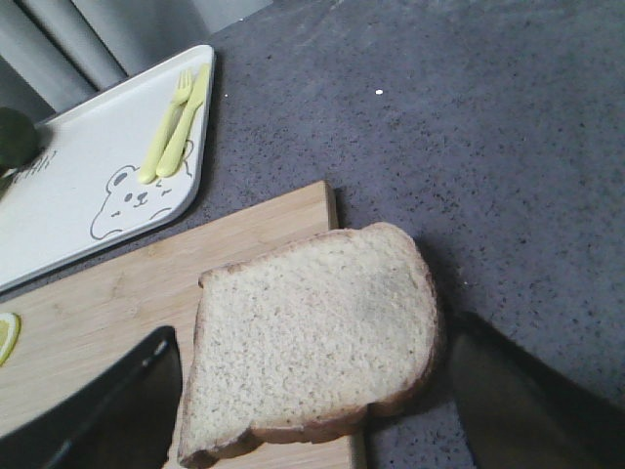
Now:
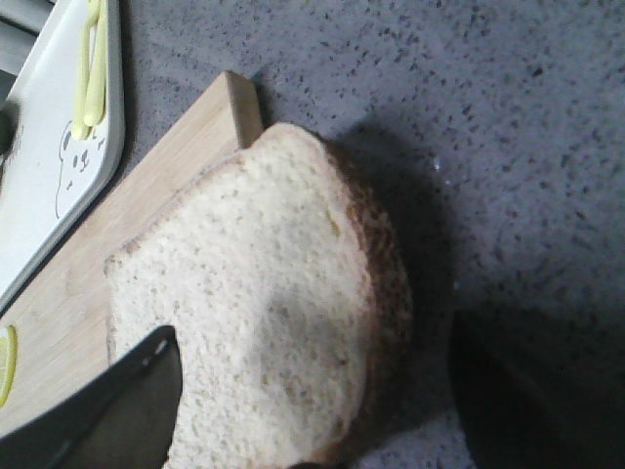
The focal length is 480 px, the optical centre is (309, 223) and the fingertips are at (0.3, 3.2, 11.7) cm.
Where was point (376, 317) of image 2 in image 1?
[437, 331]
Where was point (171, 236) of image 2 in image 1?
[278, 267]
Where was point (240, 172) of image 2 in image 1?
[348, 241]
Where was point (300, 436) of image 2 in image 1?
[377, 388]
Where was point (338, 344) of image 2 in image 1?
[409, 342]
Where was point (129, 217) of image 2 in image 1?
[206, 251]
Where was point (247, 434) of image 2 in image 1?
[333, 388]
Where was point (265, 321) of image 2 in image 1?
[357, 326]
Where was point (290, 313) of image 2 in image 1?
[377, 323]
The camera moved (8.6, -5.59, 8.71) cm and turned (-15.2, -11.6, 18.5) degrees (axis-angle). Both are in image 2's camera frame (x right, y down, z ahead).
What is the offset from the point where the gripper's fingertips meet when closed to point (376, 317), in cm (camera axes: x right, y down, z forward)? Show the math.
In image 1: (437, 331)
Lens distortion: small
Without the rotation = (437, 331) rotated by (15.2, 11.6, -18.5) degrees = (554, 142)
Parallax in x = 554 - 376 = 178 px
Pixels from centre = 554 - 309 = 245 px
Depth = (focal length · move right - pixels from centre · move ahead) / parallax = (480 · 8.6 - 245 · 8.71) / 178 = (4128 - 2133.95) / 178 = 1994.05 / 178 = 11.2 cm
Right of the camera = (x - centre x) · depth / focal length = (376 - 309) · 11.2 / 480 = 1.6 cm
Down from the camera = (y - centre y) · depth / focal length = (317 - 223) · 11.2 / 480 = 2.2 cm
From the fingertips = (right, down, depth) - fingertips = (1.6, 2.2, 11.2) - (0.3, 3.2, 11.7) = (1.3, -1.0, -0.5) cm
Is that point where the fingertips would close? maybe
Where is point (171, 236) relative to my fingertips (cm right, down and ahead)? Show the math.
In image 1: (278, 267)
Lens distortion: small
Without the rotation = (278, 267) rotated by (15.2, 11.6, -18.5) degrees = (370, 132)
Parallax in x = 370 - 171 = 199 px
Pixels from centre = 370 - 309 = 61 px
Depth = (focal length · move right - pixels from centre · move ahead) / parallax = (480 · 8.6 - 61 · 8.71) / 199 = (4128 - 531.31) / 199 = 3596.69 / 199 = 18.1 cm
Right of the camera = (x - centre x) · depth / focal length = (171 - 309) · 18.1 / 480 = -5.2 cm
Down from the camera = (y - centre y) · depth / focal length = (236 - 223) · 18.1 / 480 = 0.5 cm
From the fingertips = (right, down, depth) - fingertips = (-5.2, 0.5, 18.1) - (0.3, 3.2, 11.7) = (-5.5, -2.7, 6.4) cm
Is that point where the fingertips would close? no
